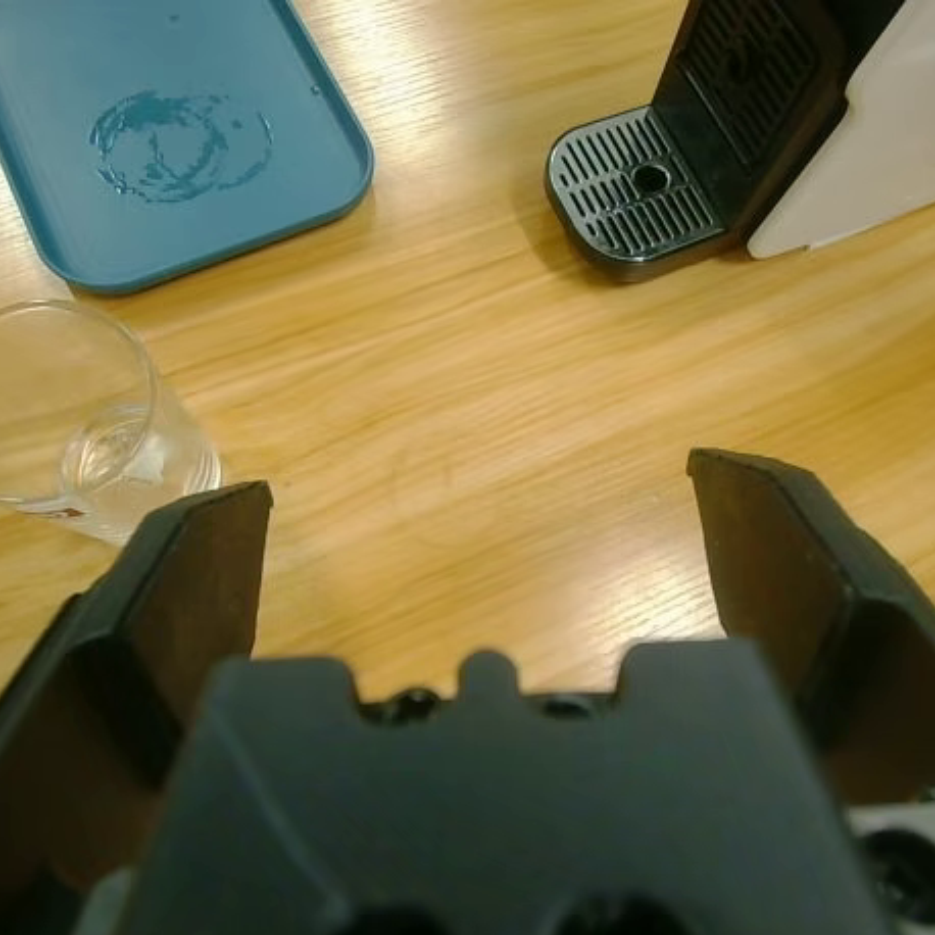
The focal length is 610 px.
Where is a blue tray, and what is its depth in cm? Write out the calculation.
Location: (174, 133)
Edge pixels: (1, 159), (315, 48)
Span in the image = sqrt((315 - 1)^2 + (159 - 48)^2) = 333 px
Real span ≈ 17.1 cm
Distance = focal length * real span / span in the image = 610 * 17.1 / 333 = 31.3 cm
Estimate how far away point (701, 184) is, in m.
0.311
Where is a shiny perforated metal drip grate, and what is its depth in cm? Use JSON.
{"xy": [617, 172], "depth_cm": 31.1}
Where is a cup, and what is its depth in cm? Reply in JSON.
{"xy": [52, 417], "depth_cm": 27.6}
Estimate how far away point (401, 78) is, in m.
0.340
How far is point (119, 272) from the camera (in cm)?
29.3
